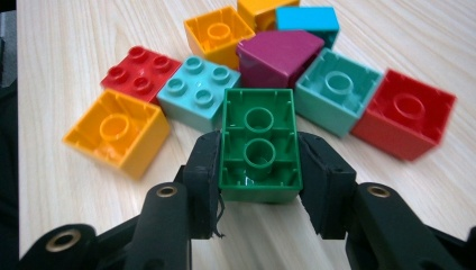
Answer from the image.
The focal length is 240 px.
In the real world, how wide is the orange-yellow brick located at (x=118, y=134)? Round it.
4 cm
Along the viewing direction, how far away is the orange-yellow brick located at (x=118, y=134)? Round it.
12 cm
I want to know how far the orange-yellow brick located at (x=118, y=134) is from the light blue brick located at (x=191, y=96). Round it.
4 cm
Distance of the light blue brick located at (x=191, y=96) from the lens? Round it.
12 cm
